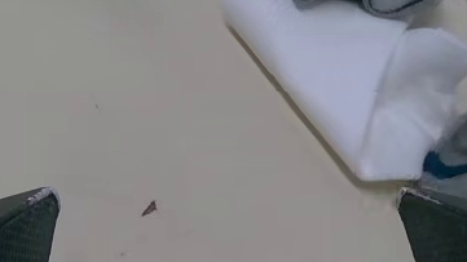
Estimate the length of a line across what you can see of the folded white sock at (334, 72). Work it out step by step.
Physical span ≈ 10.2 cm
Opposite edges: (225, 20), (447, 126)
Span in the image = √((447 − 225)² + (126 − 20)²) = 246 px
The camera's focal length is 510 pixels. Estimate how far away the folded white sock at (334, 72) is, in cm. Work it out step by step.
Distance = focal length × physical span / span in the image = 510 × 10.2 / 246 = 21.1 cm
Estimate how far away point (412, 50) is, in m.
0.205
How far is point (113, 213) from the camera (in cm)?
16.2
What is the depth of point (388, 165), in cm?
18.2
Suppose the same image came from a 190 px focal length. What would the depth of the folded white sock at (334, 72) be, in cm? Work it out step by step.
Distance = focal length × physical span / span in the image = 190 × 10.2 / 246 = 7.9 cm
